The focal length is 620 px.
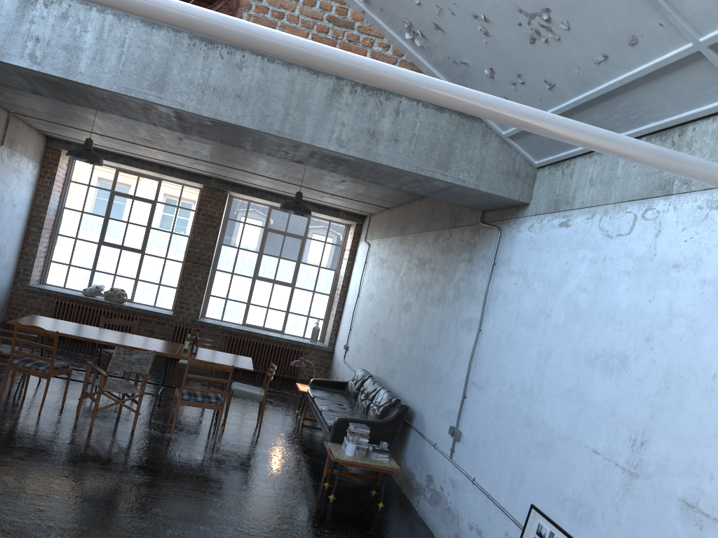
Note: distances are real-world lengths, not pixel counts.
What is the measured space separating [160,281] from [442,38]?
10501mm

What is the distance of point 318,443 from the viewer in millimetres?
8844

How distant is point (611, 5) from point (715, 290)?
1716 millimetres

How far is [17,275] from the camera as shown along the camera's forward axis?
41.8 ft

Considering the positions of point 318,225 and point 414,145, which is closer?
point 414,145

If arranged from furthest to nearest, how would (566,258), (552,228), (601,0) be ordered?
(552,228)
(566,258)
(601,0)

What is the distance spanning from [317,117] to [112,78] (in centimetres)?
173

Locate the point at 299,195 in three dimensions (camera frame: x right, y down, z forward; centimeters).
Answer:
(-86, -106, 901)

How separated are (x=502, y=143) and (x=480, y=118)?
314 millimetres

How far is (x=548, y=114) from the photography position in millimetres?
2492

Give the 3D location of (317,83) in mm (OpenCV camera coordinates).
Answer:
(-369, -1641, 5503)

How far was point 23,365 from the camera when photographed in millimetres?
7426

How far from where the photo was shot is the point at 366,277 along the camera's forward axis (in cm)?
1241

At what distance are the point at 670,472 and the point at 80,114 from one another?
29.7 ft

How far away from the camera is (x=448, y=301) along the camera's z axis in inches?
295

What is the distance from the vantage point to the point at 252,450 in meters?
7.77

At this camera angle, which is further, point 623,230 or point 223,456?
point 223,456

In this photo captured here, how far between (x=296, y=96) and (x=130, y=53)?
1.42 meters

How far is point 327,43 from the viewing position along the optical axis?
5.62 meters

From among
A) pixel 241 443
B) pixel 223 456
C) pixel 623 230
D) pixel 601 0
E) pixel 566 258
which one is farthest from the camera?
pixel 241 443

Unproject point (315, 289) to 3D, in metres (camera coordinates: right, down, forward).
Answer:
(-1.03, 0.49, 14.68)

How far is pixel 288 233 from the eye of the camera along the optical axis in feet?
47.7

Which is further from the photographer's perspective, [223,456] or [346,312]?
[346,312]
